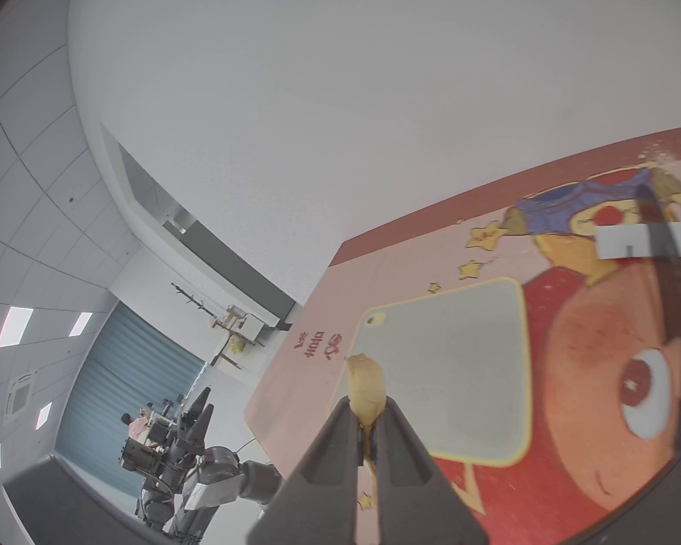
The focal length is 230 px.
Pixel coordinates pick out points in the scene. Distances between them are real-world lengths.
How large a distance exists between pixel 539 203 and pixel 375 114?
1.096ft

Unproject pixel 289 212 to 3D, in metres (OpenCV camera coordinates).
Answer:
(-0.176, -0.205, 0.753)

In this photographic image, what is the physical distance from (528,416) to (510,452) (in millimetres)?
32

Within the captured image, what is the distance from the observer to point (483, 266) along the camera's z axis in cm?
26.2

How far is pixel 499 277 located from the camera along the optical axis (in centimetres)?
23.0

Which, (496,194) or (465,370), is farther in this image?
(496,194)

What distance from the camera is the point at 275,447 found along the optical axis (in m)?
0.322

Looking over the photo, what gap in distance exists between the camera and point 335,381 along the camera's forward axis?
0.332 meters

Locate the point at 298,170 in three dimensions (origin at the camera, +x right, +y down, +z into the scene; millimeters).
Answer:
(-117, -278, 585)

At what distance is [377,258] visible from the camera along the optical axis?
500 mm

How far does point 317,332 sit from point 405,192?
0.371 metres

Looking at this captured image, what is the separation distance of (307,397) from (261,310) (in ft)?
8.289

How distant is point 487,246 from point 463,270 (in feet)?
0.169

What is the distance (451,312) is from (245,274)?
2691 mm

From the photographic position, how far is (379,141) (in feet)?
1.397

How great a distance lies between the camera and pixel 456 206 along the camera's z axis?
15.77 inches

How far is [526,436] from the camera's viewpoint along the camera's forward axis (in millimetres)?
112

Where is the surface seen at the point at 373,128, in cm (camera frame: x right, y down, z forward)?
(6.1, -29.2, 41.0)

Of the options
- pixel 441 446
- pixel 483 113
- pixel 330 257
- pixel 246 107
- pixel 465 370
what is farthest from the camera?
pixel 330 257

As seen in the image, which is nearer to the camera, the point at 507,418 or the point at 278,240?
the point at 507,418

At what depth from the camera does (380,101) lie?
0.359m

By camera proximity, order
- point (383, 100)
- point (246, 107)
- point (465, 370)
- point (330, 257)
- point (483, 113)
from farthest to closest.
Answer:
point (330, 257) → point (246, 107) → point (383, 100) → point (483, 113) → point (465, 370)
